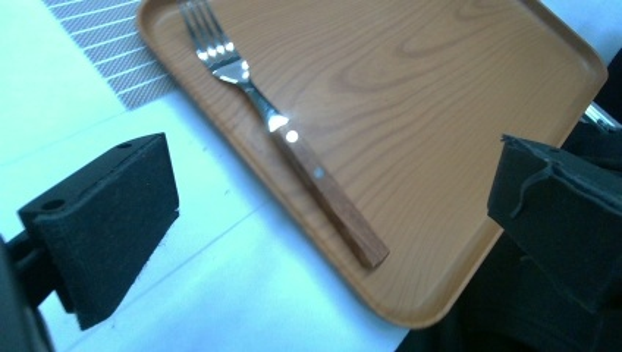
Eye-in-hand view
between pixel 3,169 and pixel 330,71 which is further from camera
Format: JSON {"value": "pixel 330,71"}
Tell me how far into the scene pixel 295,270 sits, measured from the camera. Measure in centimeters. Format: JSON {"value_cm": 17.4}
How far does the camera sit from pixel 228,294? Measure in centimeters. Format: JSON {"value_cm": 16.0}
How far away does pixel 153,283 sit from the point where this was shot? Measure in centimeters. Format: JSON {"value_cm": 15.2}
